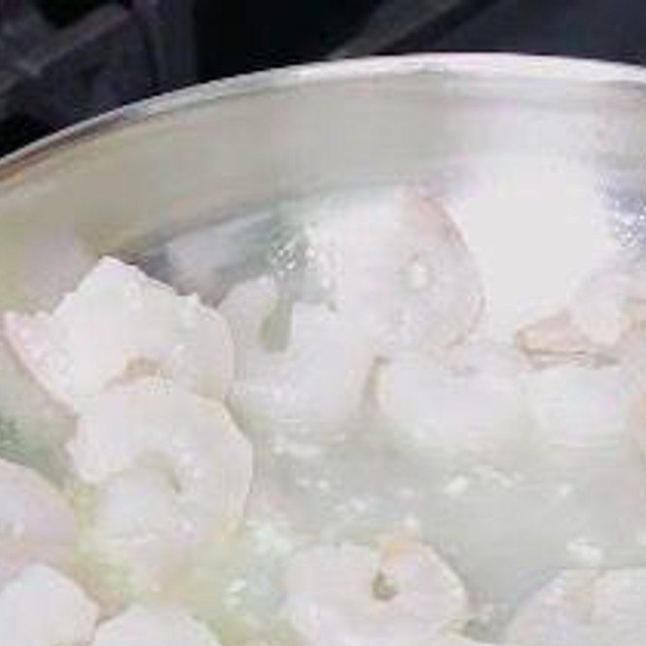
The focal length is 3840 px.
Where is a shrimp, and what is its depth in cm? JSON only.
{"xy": [121, 338], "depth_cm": 85.0}
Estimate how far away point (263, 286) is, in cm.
88.8
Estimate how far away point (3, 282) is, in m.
0.872
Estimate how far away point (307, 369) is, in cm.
85.8
